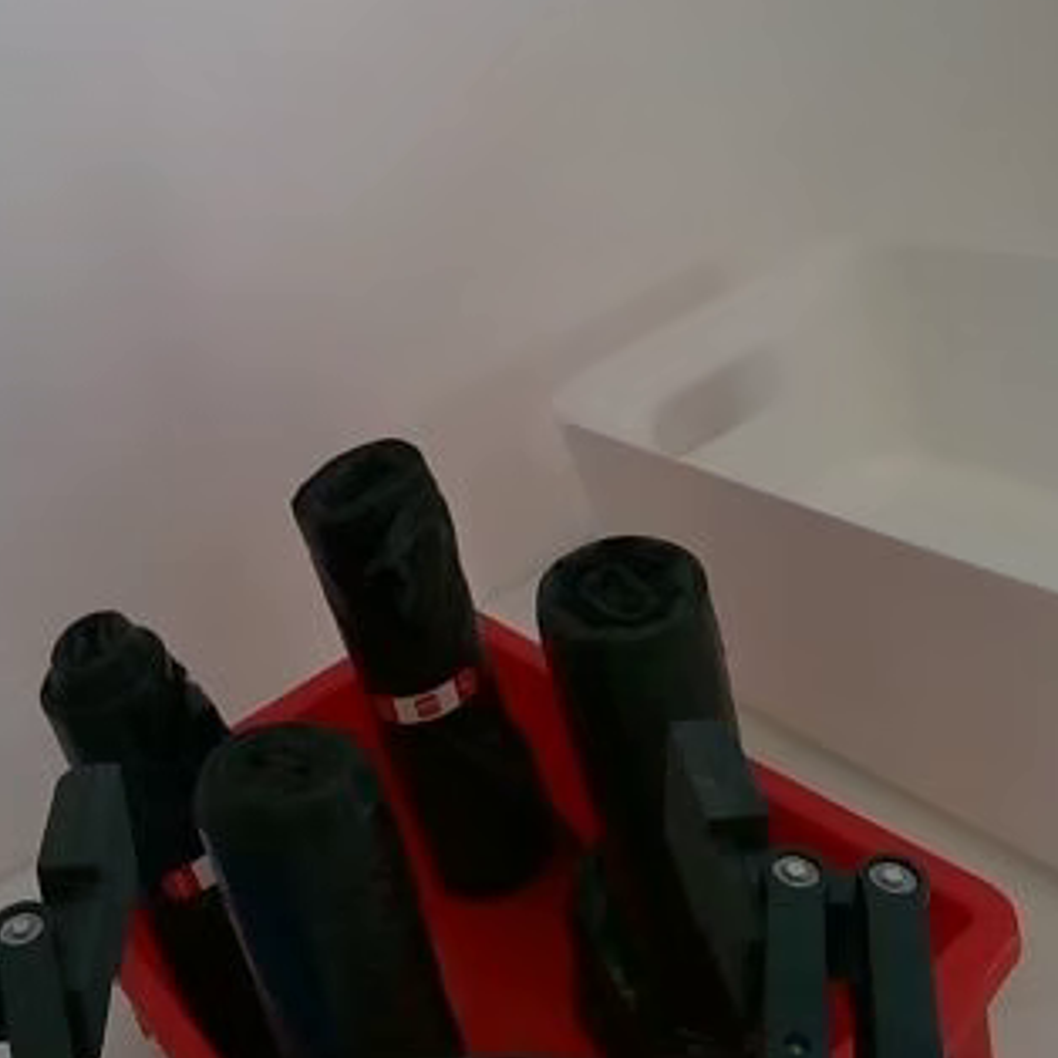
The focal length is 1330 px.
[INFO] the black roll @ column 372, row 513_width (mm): 38
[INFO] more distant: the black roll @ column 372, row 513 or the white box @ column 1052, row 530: white box
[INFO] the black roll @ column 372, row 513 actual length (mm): 158
